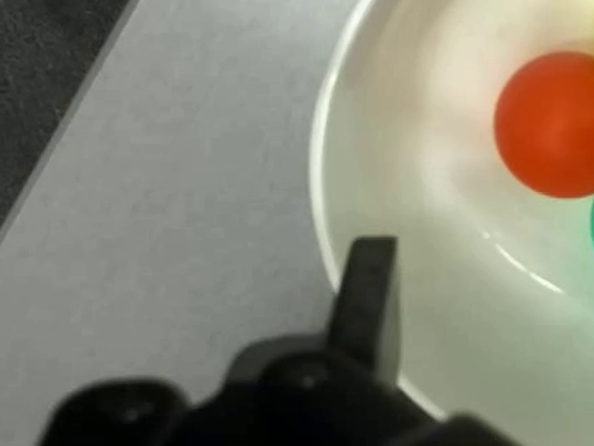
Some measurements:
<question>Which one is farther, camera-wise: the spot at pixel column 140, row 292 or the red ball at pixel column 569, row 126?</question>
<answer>spot at pixel column 140, row 292</answer>
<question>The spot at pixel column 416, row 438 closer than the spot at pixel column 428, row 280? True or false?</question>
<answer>True.</answer>
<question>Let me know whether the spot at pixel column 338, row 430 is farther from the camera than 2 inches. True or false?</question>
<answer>True.</answer>
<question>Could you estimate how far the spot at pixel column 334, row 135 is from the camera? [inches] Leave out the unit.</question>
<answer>9.1</answer>
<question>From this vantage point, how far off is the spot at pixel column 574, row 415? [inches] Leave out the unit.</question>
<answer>10.7</answer>
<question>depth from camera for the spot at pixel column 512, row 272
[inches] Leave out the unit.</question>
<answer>11.4</answer>
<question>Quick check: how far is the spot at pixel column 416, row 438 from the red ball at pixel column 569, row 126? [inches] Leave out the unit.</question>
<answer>6.6</answer>
